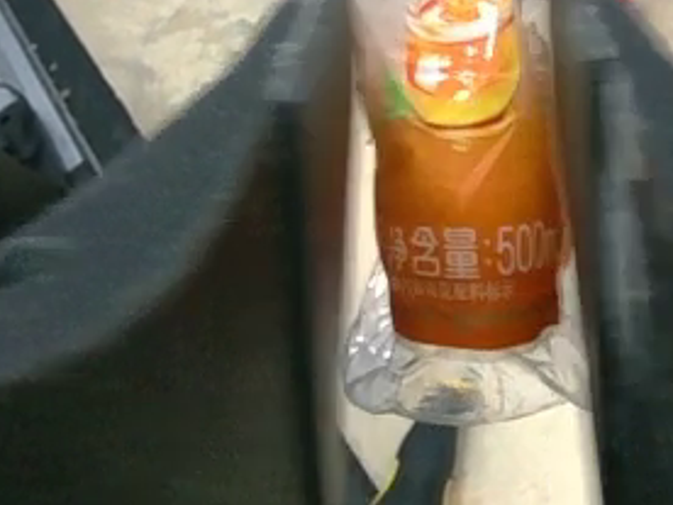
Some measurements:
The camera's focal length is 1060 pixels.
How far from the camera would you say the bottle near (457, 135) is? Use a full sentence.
The depth of the bottle near (457, 135) is 11.5 cm.
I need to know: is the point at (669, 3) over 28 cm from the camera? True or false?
True
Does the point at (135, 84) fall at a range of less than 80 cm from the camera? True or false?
True
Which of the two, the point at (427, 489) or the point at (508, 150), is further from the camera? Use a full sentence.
Between the point at (427, 489) and the point at (508, 150), the one lying at greater depth is the point at (427, 489).
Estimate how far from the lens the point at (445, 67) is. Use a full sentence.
The point at (445, 67) is at a depth of 11.4 cm.
